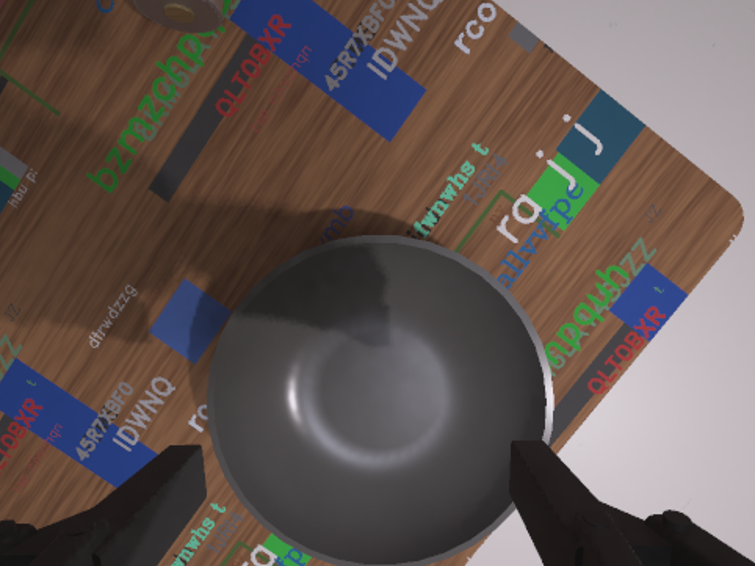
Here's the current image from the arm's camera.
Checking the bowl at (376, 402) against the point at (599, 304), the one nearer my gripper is the bowl.
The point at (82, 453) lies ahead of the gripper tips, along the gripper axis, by 3.5 in.
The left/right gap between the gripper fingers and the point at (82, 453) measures 5.8 in left.
